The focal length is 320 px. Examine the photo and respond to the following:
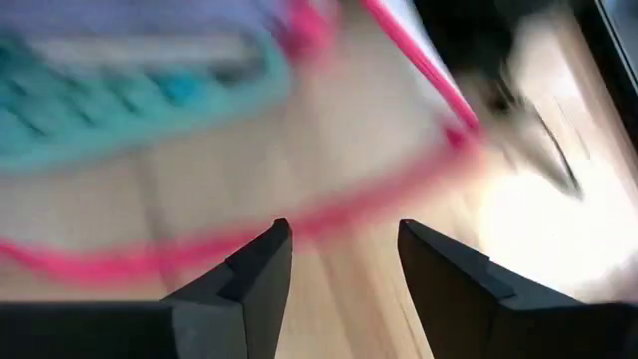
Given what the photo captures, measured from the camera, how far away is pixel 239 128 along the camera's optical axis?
202 mm

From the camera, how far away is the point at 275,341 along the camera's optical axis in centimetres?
8.2

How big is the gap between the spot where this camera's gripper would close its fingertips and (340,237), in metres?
0.10

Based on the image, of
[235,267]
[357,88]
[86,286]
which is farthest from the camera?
[357,88]

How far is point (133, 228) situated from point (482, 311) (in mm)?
169

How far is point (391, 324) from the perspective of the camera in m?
0.21

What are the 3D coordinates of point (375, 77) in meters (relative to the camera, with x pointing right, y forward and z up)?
(0.042, 0.242, 0.078)

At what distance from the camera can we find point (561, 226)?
0.959 ft

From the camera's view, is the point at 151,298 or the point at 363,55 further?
the point at 363,55

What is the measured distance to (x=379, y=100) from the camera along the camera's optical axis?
0.24 metres

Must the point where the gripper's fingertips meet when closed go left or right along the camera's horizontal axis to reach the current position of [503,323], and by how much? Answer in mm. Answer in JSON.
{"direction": "right", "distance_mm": 22}

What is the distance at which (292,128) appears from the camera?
212mm

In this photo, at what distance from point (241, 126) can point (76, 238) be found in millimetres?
106

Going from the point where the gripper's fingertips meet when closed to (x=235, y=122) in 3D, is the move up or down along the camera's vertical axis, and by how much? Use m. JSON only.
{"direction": "up", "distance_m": 0.055}

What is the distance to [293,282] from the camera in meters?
0.19

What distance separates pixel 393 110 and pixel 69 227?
0.21 metres

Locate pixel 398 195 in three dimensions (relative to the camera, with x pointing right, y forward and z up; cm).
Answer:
(5.6, 23.3, -1.1)

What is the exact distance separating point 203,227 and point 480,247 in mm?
205

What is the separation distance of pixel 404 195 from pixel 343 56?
111 mm

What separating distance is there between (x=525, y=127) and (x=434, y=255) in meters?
0.29

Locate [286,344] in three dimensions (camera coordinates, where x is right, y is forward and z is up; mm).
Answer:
(-19, 185, -94)

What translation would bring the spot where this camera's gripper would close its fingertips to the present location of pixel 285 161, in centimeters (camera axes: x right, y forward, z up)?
(-3.2, 9.7, 3.1)

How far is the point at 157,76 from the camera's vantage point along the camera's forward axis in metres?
0.19

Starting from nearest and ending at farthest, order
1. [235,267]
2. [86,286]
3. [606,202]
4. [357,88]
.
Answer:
[235,267]
[86,286]
[357,88]
[606,202]

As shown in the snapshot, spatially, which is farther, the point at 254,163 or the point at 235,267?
the point at 254,163

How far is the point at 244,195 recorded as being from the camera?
0.19 meters

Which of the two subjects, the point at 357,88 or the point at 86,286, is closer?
the point at 86,286
